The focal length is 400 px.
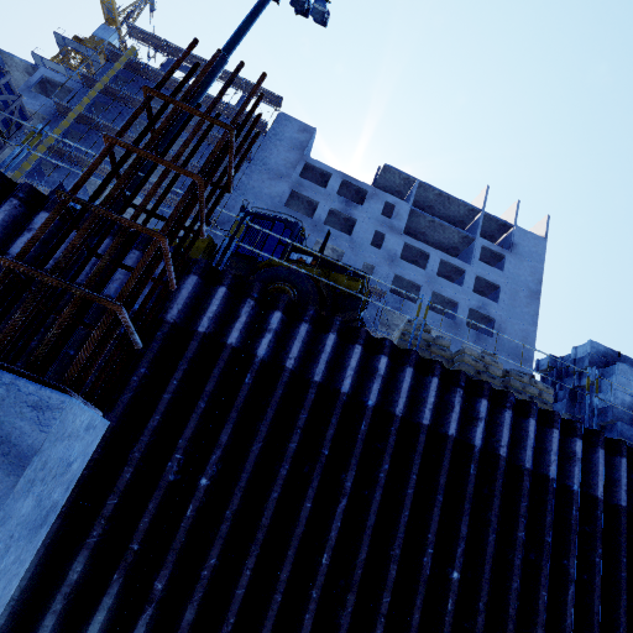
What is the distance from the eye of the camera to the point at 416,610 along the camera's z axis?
5347 mm

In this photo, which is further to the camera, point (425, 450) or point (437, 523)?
point (425, 450)

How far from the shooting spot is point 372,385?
6613mm

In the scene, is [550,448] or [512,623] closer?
[512,623]

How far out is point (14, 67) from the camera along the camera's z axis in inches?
1509

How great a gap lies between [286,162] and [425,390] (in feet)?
122

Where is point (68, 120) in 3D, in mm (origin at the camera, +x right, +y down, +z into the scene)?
(-19754, -15533, 33044)

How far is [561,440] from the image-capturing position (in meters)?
7.19

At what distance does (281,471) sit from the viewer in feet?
18.7

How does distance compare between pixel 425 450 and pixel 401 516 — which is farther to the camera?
pixel 425 450

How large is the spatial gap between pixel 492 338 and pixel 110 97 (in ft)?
137

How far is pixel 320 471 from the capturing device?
583 cm

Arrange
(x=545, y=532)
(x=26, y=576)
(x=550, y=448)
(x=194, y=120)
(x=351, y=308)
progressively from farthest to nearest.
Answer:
(x=194, y=120), (x=351, y=308), (x=550, y=448), (x=545, y=532), (x=26, y=576)

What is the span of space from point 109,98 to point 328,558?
145 ft

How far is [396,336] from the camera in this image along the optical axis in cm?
858

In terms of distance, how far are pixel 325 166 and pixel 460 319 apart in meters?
20.2

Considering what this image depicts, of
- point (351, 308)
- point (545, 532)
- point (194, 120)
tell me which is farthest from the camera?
point (194, 120)

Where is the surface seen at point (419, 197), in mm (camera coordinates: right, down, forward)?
(11605, -13231, 45178)

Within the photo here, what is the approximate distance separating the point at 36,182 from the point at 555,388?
3628cm

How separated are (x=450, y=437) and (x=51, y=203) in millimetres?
7599

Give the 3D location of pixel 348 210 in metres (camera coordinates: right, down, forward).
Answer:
(3.11, -10.18, 39.28)

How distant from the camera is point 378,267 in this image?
123 feet

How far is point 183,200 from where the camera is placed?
2035 mm
